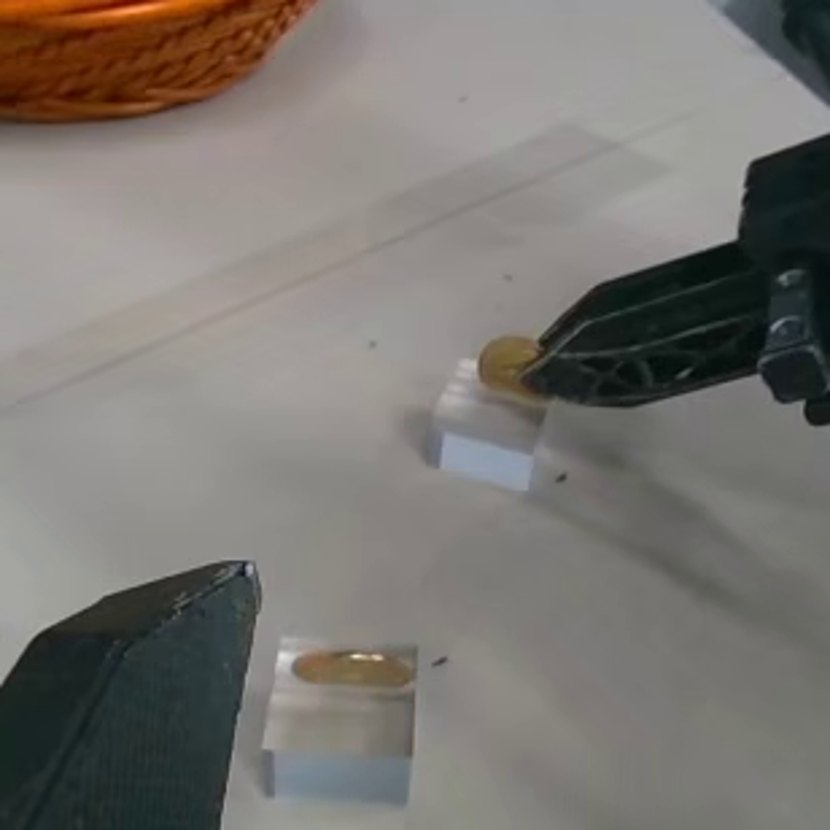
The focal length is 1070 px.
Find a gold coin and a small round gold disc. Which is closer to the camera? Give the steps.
Gold coin: at (507, 357), depth ≈ 29.0 cm
Small round gold disc: at (322, 666), depth ≈ 21.4 cm
Compare the depths: 21.4 < 29.0
Answer: small round gold disc
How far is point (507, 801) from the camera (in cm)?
21.4
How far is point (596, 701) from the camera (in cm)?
23.6
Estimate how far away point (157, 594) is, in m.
0.09
